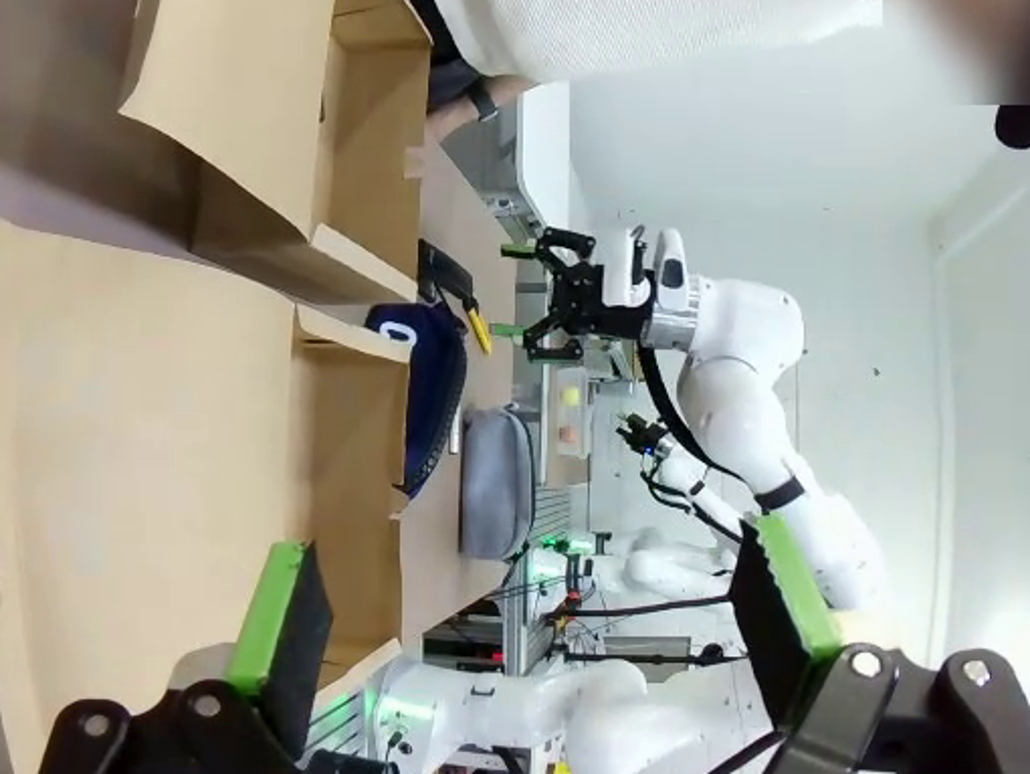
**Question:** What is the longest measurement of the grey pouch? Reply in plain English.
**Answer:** At its longest, the grey pouch measures roughly 20.9 cm.

